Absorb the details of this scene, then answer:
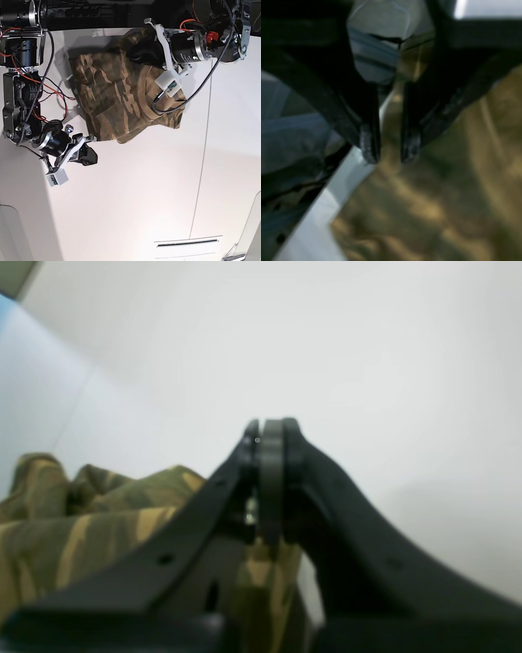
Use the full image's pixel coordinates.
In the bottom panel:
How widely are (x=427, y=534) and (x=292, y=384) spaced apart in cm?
12.8

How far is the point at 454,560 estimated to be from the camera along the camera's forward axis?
141mm

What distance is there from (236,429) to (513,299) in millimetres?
186

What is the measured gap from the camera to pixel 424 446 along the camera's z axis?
161mm

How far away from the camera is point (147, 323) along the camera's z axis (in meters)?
0.309

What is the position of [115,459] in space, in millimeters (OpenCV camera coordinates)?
(-132, 2, 279)

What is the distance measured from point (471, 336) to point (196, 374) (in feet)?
0.654

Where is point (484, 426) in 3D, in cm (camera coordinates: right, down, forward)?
(11.8, -1.6, 15.0)

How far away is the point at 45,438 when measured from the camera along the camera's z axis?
344mm

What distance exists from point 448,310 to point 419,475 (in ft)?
0.342

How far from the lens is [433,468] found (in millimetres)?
156

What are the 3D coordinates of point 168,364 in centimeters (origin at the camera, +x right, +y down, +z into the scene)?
(-8.5, -8.5, 27.9)

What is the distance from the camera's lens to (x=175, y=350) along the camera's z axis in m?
0.280

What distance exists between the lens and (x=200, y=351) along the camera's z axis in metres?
0.263

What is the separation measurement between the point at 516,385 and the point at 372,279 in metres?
0.117

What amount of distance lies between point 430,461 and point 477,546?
0.046m

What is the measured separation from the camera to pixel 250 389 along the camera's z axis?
228 mm

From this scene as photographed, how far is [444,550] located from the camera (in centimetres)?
14.4
